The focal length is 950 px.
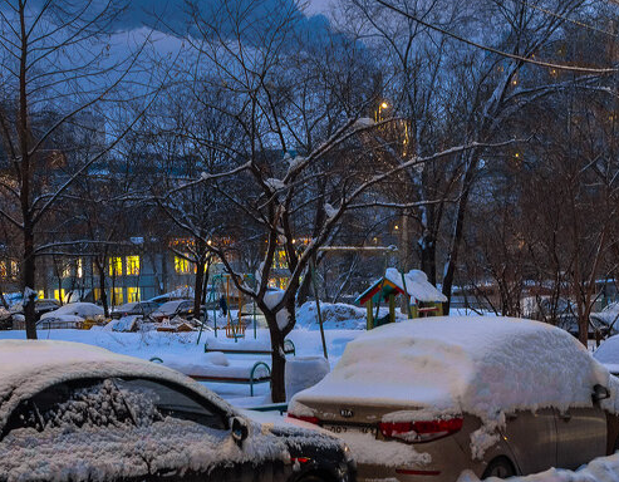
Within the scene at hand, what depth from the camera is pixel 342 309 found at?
4395cm

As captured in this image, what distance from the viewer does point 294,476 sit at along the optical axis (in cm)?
659

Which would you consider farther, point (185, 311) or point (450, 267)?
point (185, 311)

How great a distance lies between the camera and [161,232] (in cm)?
3344

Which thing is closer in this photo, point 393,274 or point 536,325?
point 536,325

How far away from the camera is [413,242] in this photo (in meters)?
30.5

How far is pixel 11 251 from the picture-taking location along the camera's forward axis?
2601cm

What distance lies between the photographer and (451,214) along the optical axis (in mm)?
29689

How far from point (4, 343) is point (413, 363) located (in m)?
3.80

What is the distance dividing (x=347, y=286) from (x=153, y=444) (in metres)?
51.3

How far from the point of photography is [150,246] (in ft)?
168

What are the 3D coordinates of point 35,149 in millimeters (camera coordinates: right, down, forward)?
(-3683, -1209, 12996)

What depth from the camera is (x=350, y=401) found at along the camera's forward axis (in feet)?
26.5

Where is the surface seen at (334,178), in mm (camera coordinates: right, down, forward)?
(466, -1134, 17801)

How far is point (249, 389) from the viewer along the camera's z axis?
56.1 ft

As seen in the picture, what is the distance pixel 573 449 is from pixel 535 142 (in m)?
13.7

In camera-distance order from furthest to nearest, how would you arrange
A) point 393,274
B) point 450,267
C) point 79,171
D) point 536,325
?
1. point 450,267
2. point 393,274
3. point 79,171
4. point 536,325

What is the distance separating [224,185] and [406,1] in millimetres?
14934

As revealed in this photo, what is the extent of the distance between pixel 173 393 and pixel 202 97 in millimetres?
10348

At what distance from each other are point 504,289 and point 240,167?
25.0 feet

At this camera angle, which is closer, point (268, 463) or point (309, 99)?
point (268, 463)

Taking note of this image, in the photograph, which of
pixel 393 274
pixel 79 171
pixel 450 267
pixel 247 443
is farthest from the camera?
pixel 450 267

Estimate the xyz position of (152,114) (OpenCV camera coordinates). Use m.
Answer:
(-2.65, -2.11, 16.33)
